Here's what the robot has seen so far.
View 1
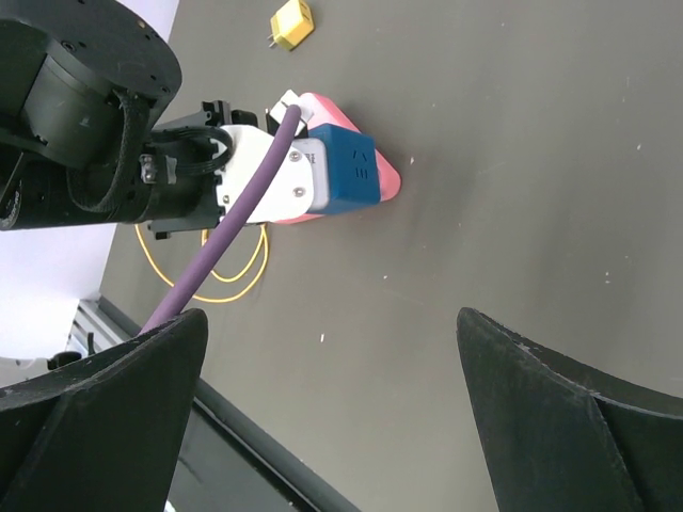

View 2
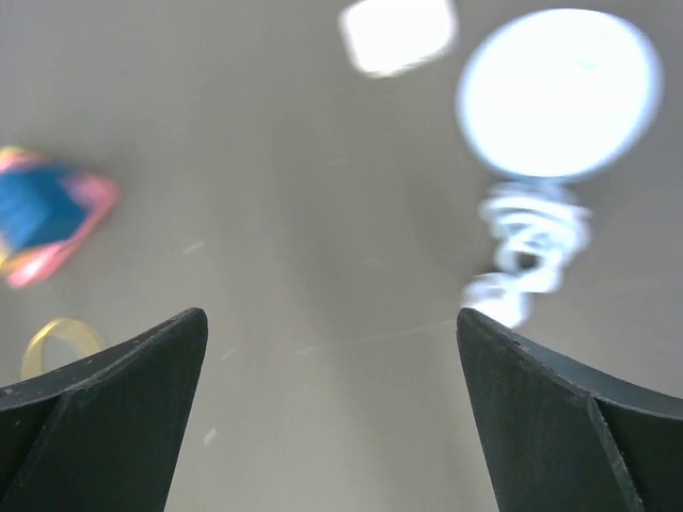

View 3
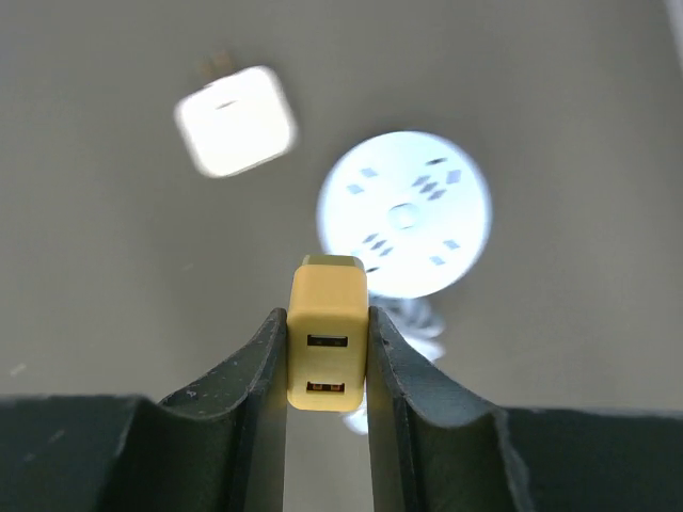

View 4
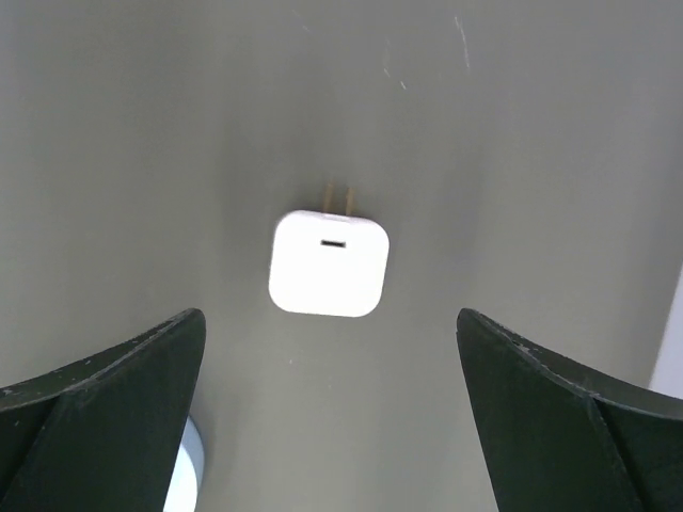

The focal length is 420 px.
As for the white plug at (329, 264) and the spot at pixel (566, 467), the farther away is the white plug at (329, 264).
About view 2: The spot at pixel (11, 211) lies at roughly 35.7 cm from the camera.
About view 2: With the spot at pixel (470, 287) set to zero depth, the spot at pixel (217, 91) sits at 7.0 cm.
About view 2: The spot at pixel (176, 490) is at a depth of 42.7 cm.
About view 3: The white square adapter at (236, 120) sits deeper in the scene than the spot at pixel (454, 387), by 18.1 cm.
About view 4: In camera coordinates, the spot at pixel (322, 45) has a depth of 23.3 cm.
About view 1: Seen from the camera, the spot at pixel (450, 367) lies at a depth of 32.1 cm.
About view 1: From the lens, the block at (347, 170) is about 31.8 cm away.
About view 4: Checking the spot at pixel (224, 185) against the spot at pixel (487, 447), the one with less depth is the spot at pixel (487, 447).
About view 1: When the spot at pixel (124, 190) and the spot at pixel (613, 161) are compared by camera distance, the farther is the spot at pixel (613, 161).
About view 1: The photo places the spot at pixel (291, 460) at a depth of 41.2 cm.
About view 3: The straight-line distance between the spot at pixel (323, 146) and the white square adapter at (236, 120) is 5.8 cm.
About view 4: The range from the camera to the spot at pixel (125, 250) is 22.9 cm.
